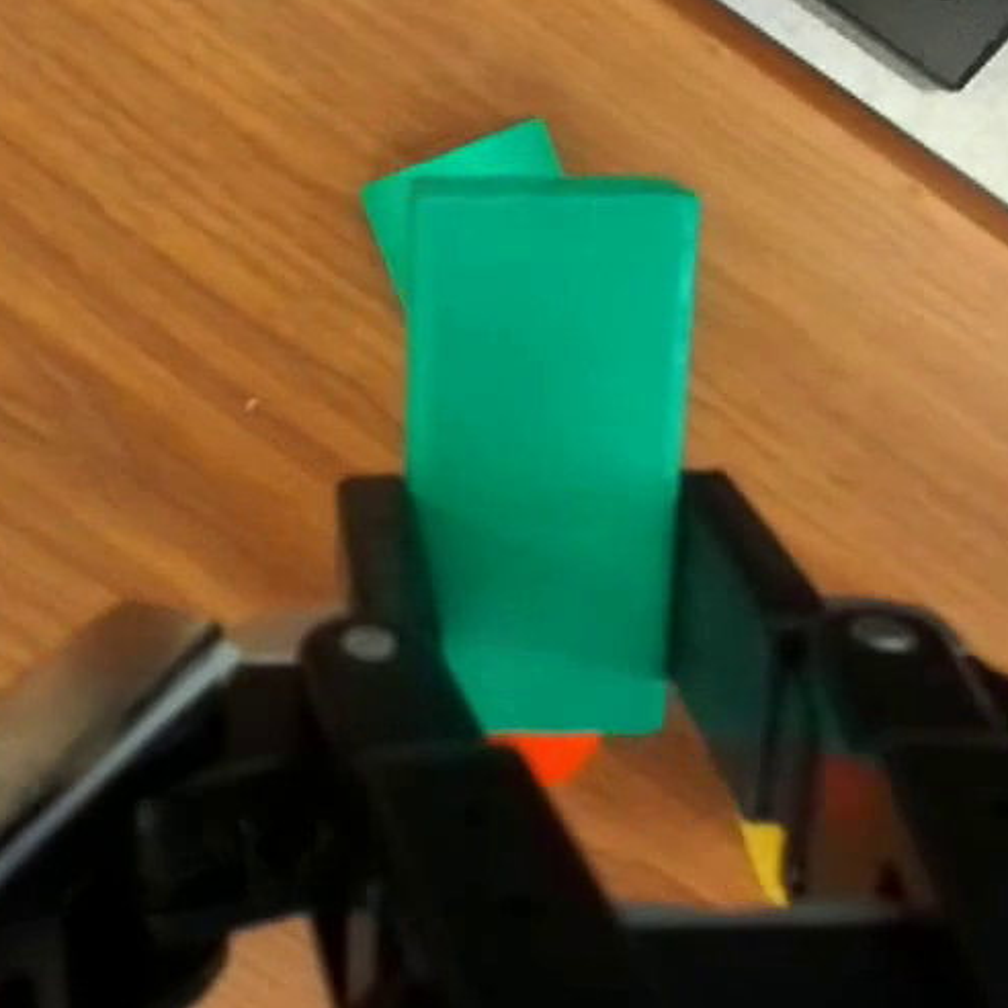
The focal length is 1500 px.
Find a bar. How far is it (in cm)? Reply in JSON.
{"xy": [550, 369], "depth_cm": 16.1}
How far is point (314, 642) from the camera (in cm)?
12.8
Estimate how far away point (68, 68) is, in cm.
29.4
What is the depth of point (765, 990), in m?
0.088
